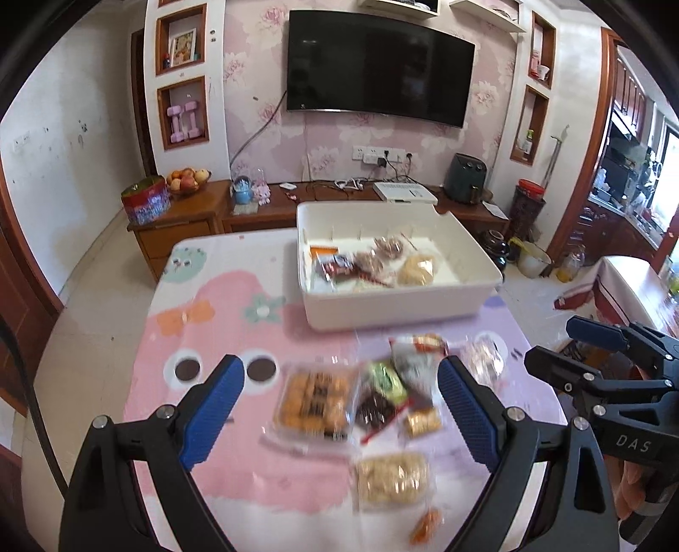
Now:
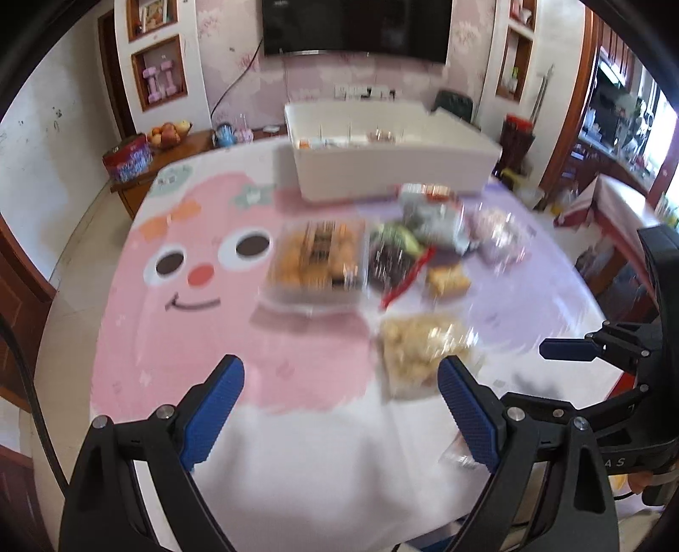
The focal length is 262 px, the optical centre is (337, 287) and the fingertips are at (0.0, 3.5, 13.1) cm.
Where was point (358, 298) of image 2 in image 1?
[344, 445]
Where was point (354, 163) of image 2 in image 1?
[357, 304]
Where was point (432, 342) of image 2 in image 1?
[394, 482]
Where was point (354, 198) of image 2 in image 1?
[355, 327]
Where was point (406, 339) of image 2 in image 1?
[376, 473]
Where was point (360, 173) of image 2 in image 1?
[361, 311]
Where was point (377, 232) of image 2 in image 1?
[368, 375]
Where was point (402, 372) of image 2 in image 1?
[369, 497]
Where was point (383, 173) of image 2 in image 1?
[383, 310]
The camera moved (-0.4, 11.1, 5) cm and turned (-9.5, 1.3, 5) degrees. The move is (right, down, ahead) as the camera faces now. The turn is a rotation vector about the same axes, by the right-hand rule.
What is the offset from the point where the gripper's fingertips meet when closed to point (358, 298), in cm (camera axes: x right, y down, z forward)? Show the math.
Same point in image 1: (344, 445)
Lens distortion: too large to triangulate
Depth by eye ≈ 20.8 cm
Right of the camera = (x - centre x) × depth / focal length = (358 - 337) × 20.8 / 262 = 1.7 cm
Down from the camera = (y - centre y) × depth / focal length = (298 - 287) × 20.8 / 262 = 0.9 cm
Offset = (right, down, depth) - fingertips = (1.7, 0.9, 20.8) - (0.0, 3.5, 13.1) = (1.7, -2.6, 7.7) cm
Between the fingers? no
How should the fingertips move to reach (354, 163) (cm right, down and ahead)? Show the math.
Same point in image 1: (357, 304)
Lens distortion: too large to triangulate
Depth by eye ≈ 28.5 cm
Right of the camera ≈ 2.0 cm
Down from the camera ≈ -14.8 cm
Offset = (right, down, depth) - fingertips = (2.0, -14.8, 28.5) - (0.0, 3.5, 13.1) = (2.0, -18.3, 15.4) cm
Between the fingers? no
